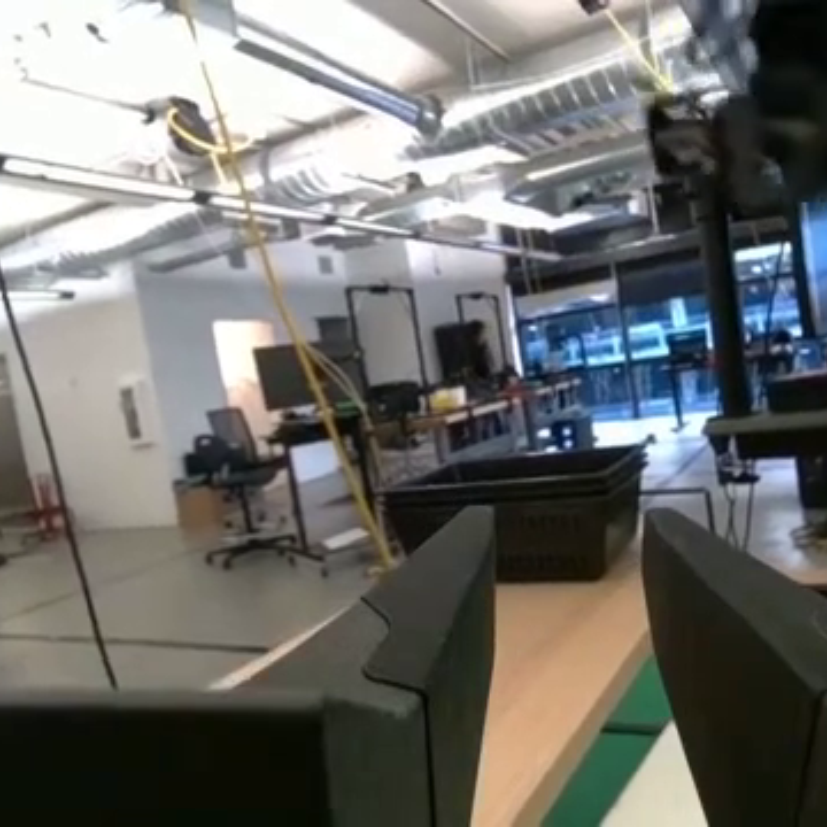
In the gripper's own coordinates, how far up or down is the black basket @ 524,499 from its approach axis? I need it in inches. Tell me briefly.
Move the gripper 5.6 inches down.
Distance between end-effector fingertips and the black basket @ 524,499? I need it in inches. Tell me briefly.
13.5 inches away.
